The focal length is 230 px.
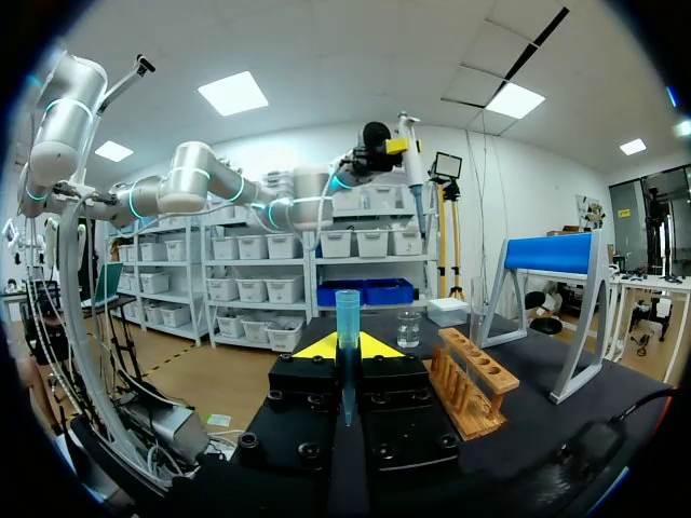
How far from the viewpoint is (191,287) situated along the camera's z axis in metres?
2.012

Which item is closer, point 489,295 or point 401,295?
point 401,295

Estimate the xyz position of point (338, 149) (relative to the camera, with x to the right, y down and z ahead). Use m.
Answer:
(-0.140, -1.239, 2.565)

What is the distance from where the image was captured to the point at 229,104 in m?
1.809

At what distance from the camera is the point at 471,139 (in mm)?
2533

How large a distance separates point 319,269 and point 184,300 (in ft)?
5.392

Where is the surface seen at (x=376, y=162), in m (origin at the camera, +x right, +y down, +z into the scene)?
(0.054, -0.184, 0.442)

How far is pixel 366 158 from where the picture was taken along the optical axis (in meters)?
0.437

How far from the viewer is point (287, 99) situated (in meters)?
2.001

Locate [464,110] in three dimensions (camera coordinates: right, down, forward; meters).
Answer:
(1.375, -1.693, 2.092)

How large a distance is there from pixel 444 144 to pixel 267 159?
2280 millimetres

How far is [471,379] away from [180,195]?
2.321 feet

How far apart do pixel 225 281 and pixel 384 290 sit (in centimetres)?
153.5

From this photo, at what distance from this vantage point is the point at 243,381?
1.467 meters

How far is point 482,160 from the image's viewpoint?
2522 millimetres

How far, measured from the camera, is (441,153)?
1673 millimetres

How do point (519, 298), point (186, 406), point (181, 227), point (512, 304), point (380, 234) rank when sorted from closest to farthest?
point (519, 298) → point (186, 406) → point (380, 234) → point (181, 227) → point (512, 304)

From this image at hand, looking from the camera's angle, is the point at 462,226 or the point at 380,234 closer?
the point at 380,234

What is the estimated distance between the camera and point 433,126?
8.352 feet

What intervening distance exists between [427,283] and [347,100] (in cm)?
220.5

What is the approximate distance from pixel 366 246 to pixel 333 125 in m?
1.717

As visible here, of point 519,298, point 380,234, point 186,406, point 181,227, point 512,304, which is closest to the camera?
point 519,298

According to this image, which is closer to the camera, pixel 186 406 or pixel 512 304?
pixel 186 406
